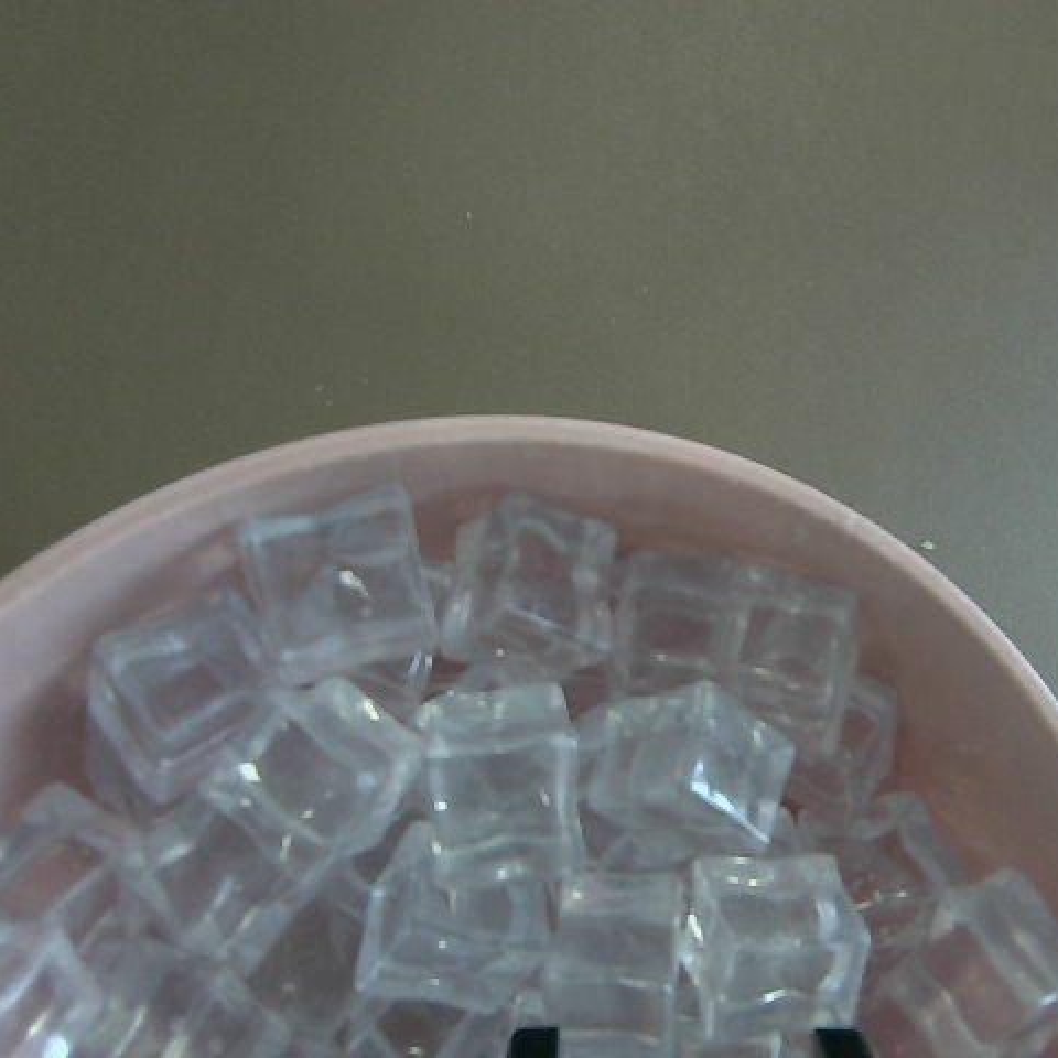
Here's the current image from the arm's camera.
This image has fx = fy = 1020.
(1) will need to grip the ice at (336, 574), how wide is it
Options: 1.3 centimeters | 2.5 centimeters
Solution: 2.5 centimeters
